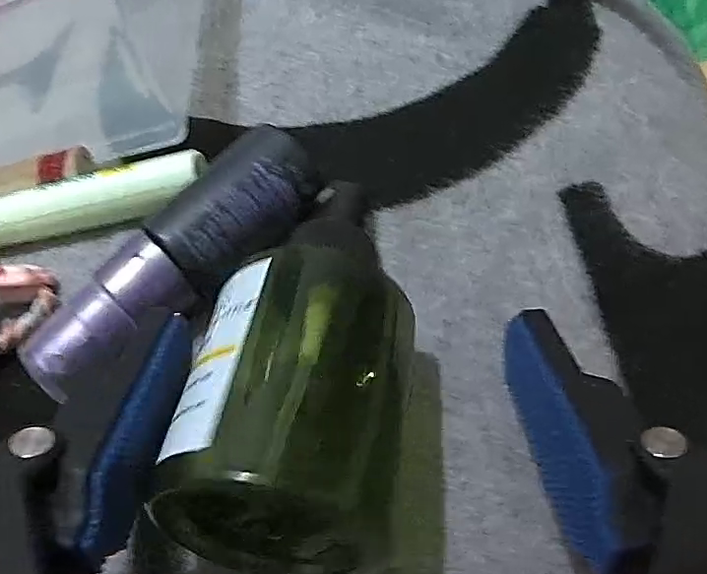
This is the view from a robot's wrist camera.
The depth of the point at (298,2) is 22 cm.
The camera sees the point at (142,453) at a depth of 9 cm.
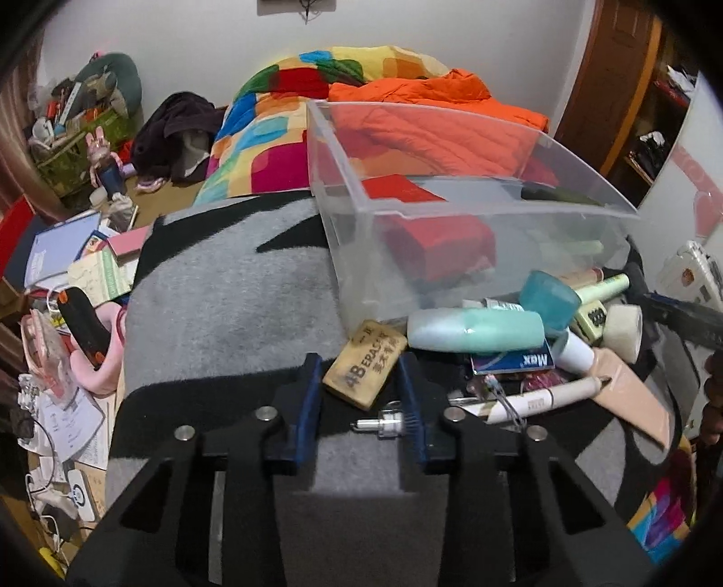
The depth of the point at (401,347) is 13 cm.
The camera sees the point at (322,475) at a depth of 9 cm.
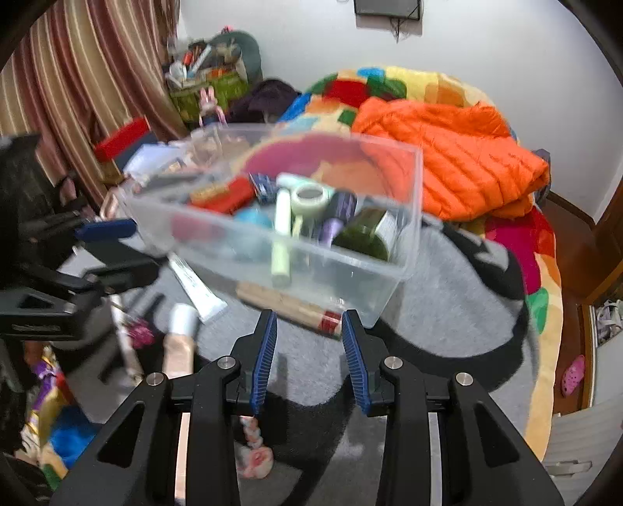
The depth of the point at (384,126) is 46 cm.
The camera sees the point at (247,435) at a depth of 11 cm.
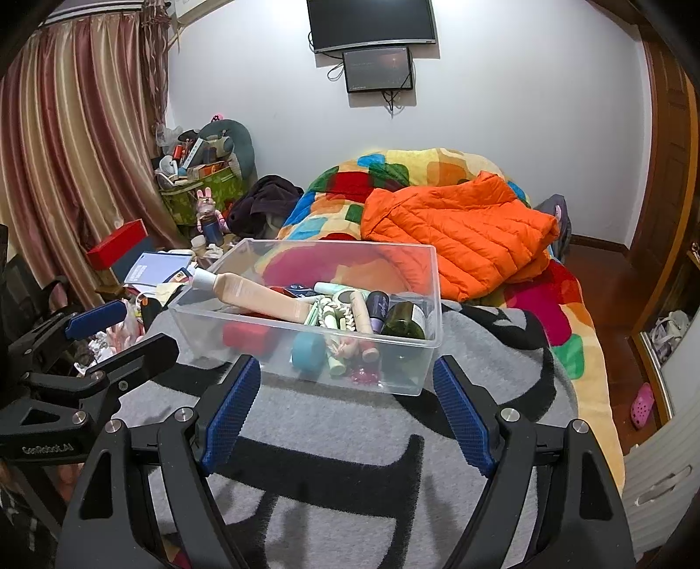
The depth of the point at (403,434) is 19 cm.
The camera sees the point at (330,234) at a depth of 69 cm.
